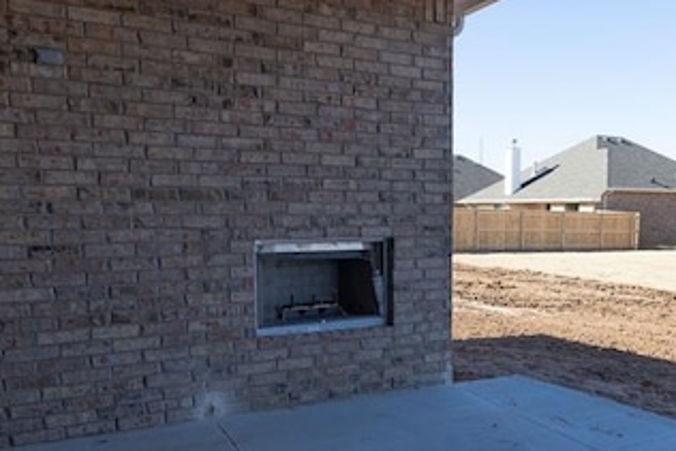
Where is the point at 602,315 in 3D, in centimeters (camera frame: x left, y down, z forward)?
(-488, 165, 1115)

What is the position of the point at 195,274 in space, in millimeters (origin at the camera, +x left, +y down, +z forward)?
(918, 349, 4502)

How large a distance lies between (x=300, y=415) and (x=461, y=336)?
15.2 feet

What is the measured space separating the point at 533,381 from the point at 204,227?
3074 millimetres

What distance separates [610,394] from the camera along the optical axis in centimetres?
539

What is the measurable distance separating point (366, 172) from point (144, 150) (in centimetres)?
154

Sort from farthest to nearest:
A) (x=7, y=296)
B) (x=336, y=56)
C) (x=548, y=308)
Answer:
1. (x=548, y=308)
2. (x=336, y=56)
3. (x=7, y=296)

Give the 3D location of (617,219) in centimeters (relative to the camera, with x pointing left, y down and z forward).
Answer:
(-1333, -34, 2914)

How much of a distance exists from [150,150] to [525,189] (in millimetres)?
35303

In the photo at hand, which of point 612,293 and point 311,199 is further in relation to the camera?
point 612,293

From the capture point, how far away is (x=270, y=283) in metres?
5.00

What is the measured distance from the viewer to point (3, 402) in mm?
4095

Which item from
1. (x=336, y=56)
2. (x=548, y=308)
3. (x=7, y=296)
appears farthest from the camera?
(x=548, y=308)

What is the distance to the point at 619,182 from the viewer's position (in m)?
32.2

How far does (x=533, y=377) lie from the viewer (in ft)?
19.7

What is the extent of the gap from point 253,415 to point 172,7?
273cm

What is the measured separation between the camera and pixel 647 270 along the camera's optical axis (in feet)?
62.8

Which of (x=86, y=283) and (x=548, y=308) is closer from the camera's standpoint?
(x=86, y=283)

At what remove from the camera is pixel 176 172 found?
4.45m

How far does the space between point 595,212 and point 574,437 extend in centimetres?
2799

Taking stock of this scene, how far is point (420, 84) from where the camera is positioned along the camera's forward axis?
5138 mm

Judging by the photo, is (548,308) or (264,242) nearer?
(264,242)

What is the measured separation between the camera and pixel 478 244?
2730cm
